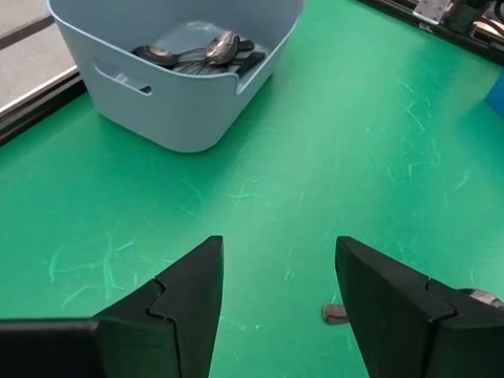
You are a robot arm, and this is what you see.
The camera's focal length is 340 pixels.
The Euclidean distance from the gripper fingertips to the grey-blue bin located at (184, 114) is 22.5 centimeters.
